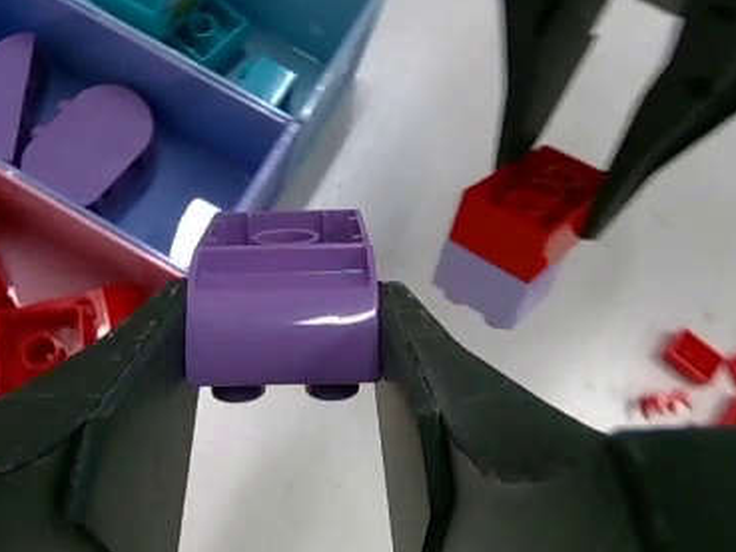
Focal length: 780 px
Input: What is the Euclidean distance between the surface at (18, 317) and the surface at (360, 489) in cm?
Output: 16.1 centimeters.
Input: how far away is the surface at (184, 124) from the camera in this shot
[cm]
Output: 35.2 centimeters.
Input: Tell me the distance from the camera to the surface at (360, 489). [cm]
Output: 34.7 centimeters.
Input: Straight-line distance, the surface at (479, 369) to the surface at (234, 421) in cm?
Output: 26.0 centimeters.
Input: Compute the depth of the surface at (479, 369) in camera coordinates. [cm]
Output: 10.0 centimeters.
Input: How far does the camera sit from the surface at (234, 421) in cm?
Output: 34.4 centimeters.
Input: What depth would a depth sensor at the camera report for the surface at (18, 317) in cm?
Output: 27.7 centimeters.
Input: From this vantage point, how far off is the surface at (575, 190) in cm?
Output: 26.9 centimeters.
